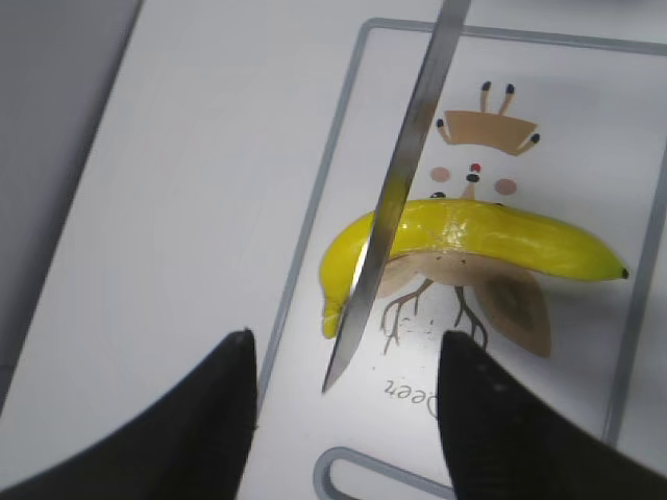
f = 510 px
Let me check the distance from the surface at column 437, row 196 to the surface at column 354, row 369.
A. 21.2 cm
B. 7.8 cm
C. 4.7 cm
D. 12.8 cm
D
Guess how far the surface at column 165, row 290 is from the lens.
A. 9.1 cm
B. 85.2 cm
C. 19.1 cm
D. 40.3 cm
D
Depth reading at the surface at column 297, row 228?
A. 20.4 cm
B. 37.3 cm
B
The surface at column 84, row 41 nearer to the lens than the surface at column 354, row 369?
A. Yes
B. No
B
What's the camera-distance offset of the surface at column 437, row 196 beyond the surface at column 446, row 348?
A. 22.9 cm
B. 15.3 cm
A
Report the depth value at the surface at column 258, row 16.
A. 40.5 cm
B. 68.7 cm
A
